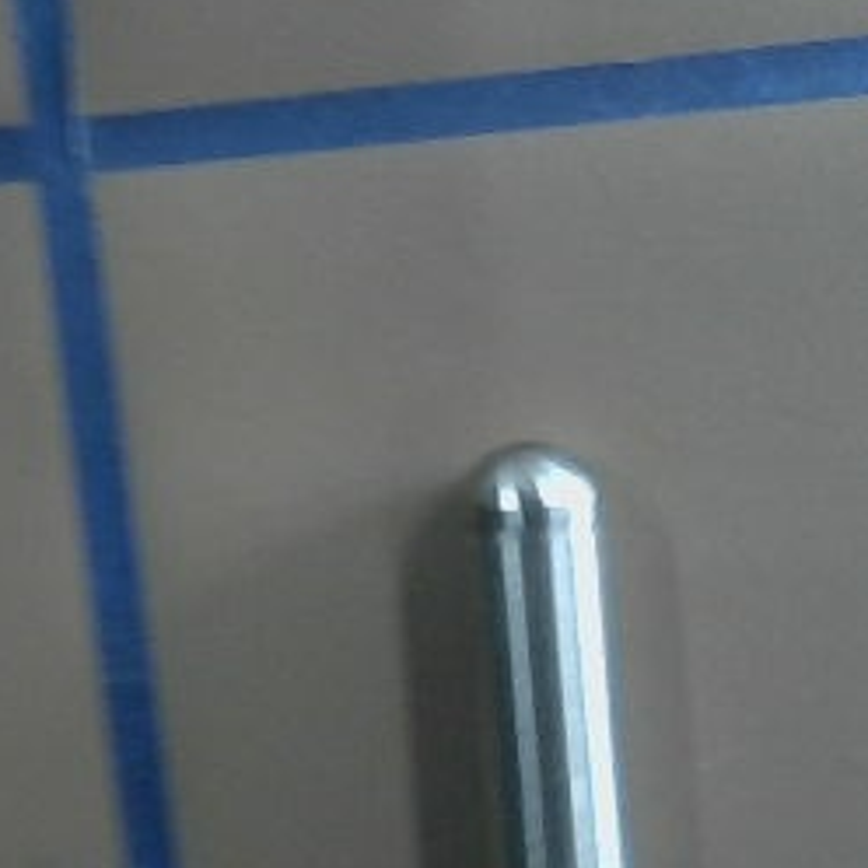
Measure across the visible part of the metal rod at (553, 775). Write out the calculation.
Actual size ≈ 2.0 cm
Opposite edges: (507, 780), (619, 769)
Size in the image = √((619 - 507)² + (780 - 769)²) = 113 px
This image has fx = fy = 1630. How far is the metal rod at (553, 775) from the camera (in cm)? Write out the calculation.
Depth = focal length · actual size / size in the image = 1630 · 2.0 / 113 = 28.8 cm
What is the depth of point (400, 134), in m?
0.275
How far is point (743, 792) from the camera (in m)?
0.280
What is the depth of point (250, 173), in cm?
27.7
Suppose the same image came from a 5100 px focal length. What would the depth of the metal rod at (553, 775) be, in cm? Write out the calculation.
Depth = focal length · actual size / size in the image = 5100 · 2.0 / 113 = 90.3 cm
